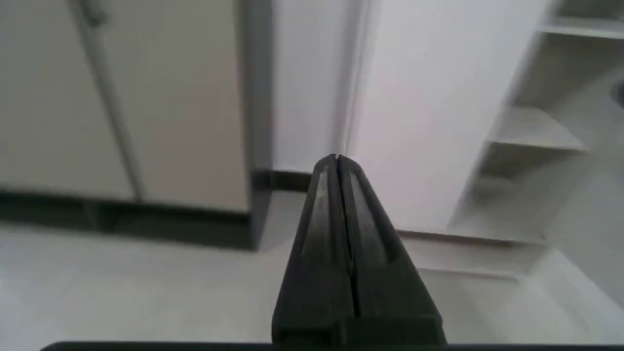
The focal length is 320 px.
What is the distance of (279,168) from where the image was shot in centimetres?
82.4

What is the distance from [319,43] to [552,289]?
702 millimetres

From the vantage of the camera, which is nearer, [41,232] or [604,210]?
[604,210]

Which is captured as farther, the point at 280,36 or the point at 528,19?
the point at 280,36

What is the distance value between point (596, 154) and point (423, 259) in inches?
13.81

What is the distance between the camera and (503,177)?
2.403 feet

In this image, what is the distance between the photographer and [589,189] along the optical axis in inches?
20.51

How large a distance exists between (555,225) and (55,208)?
3.427 ft

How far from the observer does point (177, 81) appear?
458 mm

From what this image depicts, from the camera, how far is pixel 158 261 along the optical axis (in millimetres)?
648

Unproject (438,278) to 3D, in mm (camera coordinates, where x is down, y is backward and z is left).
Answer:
(206, -668, -266)

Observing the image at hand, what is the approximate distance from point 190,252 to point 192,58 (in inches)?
16.06

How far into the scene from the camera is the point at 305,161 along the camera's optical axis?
0.811 meters

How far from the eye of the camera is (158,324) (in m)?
0.548

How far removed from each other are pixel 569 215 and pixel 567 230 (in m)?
0.028

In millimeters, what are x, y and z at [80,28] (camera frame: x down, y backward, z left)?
(-204, -422, 310)

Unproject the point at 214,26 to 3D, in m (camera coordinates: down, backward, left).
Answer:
(-0.199, -0.411, 0.126)

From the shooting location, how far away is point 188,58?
1.436 feet

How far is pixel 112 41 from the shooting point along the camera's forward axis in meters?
0.430

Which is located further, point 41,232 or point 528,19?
point 41,232

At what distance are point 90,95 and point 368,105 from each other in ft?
1.375
